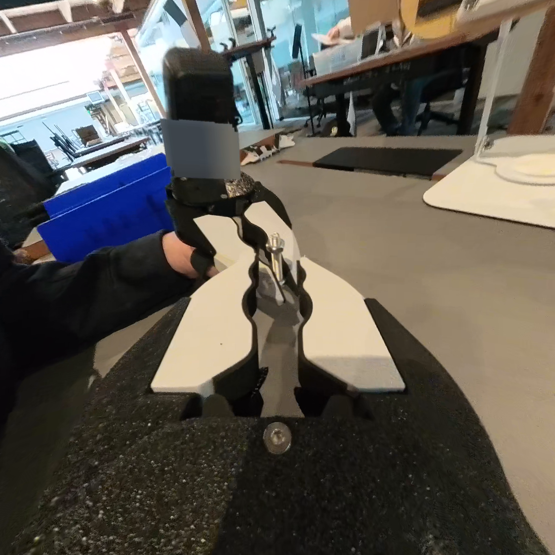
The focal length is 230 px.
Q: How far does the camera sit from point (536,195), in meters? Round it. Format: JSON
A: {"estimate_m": 0.24}
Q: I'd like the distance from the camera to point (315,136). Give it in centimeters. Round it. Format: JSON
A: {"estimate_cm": 351}
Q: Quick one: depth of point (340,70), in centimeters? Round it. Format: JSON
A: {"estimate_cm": 155}
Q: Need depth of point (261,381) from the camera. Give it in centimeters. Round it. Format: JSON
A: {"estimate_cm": 17}
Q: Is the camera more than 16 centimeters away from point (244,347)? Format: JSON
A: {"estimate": false}
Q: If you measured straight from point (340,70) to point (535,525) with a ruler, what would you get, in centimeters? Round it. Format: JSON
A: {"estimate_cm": 209}
